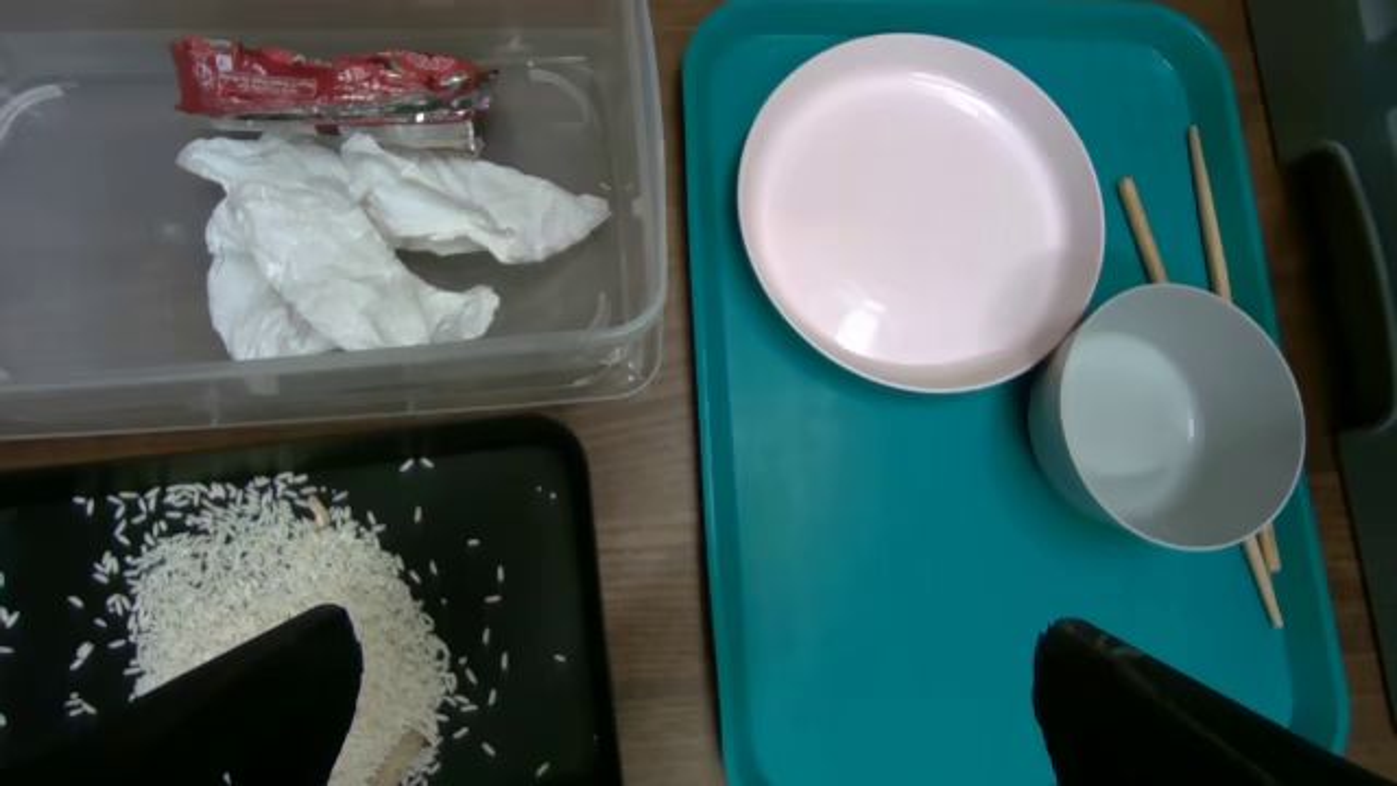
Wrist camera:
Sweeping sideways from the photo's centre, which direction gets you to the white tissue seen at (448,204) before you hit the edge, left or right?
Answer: Left
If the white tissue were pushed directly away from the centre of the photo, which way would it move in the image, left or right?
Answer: Left
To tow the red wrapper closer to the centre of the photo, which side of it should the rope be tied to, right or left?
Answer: Right
